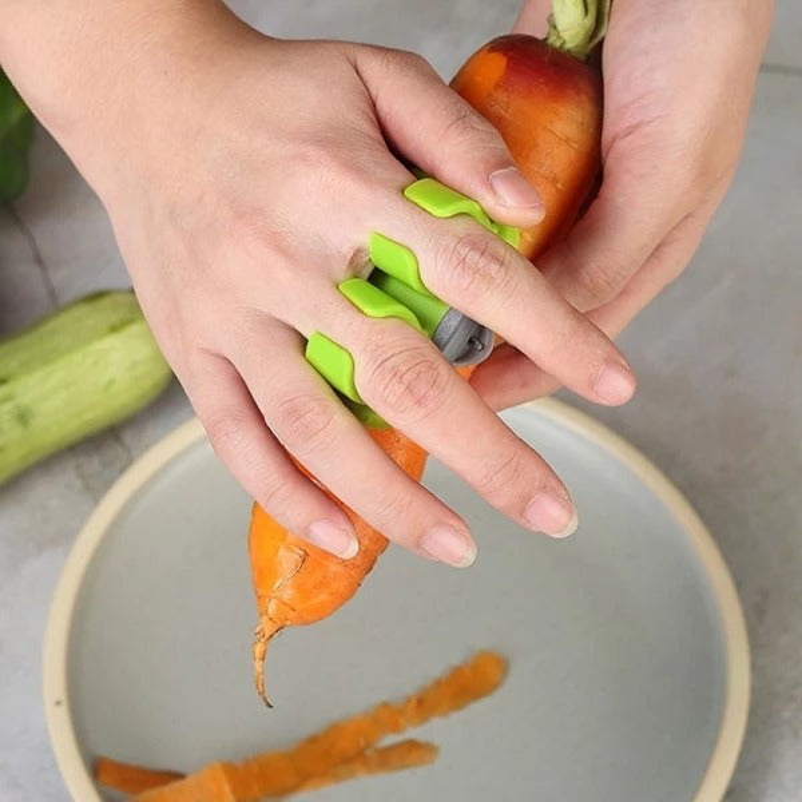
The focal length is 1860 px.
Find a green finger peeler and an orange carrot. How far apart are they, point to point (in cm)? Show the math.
Green finger peeler: at (408, 298), depth ~ 45.6 cm
Orange carrot: at (310, 567), depth ~ 52.5 cm
Gap in the image plane ~ 7.7 cm
Depth gap = 52.5 - 45.6 = 6.9 cm
Distance = sqrt(gap in the image plane**2 + depth gap**2) = sqrt(7.7**2 + 6.9**2) = 10.3 cm
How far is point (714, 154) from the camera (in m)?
0.539
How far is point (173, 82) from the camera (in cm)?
49.4
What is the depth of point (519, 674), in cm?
59.8
